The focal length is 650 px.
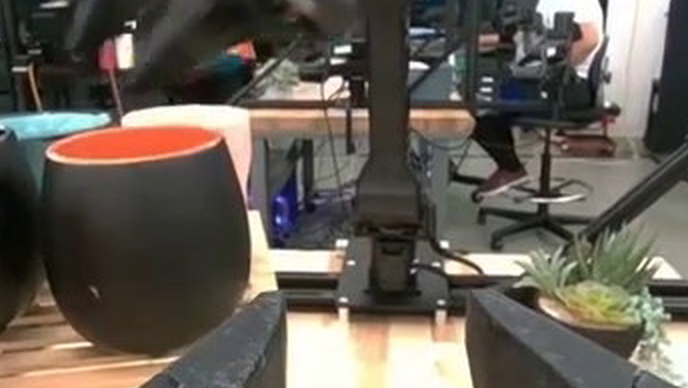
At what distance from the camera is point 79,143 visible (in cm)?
34.0

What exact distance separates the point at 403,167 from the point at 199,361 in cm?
62.5

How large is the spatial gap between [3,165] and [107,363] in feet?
0.379

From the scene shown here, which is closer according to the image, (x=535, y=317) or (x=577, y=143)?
(x=535, y=317)

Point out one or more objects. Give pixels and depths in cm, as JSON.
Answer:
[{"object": "orange-lined dark mug", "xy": [147, 235], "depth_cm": 30.7}]

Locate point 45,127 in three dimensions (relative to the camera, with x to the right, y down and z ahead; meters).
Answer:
(-0.204, -0.046, 0.433)

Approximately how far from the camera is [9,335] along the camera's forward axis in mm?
357

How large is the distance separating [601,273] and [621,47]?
4.566 m

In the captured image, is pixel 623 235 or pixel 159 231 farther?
pixel 623 235

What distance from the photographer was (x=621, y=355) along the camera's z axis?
623 mm

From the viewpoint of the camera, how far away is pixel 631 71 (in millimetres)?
4763

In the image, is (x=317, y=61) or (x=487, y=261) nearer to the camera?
(x=487, y=261)

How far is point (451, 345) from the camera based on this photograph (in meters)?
0.697

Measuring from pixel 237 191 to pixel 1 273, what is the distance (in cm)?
13.0

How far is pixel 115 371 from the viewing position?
12.71 inches

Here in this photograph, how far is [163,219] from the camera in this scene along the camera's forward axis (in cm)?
30.8

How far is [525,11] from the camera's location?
128.38 inches

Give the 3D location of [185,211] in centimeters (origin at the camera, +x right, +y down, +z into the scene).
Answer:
(-7.8, 0.8, 31.3)
